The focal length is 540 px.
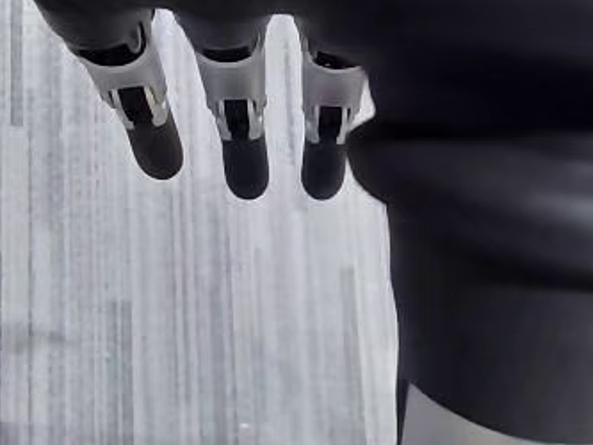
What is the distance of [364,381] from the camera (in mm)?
692

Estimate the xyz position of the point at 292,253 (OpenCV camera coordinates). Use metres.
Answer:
(-0.004, 0.041, 0.690)

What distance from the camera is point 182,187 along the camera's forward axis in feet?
2.148

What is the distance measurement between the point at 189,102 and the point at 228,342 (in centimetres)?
29.3

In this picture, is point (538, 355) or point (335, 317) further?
point (335, 317)

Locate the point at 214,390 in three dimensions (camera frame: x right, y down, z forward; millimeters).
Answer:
(-94, 193, 616)

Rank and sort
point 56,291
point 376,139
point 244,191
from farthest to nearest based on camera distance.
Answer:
1. point 56,291
2. point 244,191
3. point 376,139

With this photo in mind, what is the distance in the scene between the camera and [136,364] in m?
0.591

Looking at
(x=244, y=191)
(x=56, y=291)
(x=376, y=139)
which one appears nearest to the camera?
(x=376, y=139)

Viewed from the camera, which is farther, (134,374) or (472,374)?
(134,374)

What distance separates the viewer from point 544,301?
0.224 feet

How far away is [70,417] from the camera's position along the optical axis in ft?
1.823

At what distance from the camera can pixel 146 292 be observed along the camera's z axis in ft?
2.009

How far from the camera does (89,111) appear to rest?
2.072 ft

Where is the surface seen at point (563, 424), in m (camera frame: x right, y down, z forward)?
(0.039, 0.029, 0.073)

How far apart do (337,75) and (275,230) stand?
56.5 cm

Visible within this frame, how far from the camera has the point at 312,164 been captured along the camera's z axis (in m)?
0.182

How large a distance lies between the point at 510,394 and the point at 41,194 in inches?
23.60

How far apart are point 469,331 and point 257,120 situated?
0.370 ft

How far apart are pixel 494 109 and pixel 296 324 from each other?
2.088 ft

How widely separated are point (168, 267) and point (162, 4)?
566mm

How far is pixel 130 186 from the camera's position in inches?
24.90
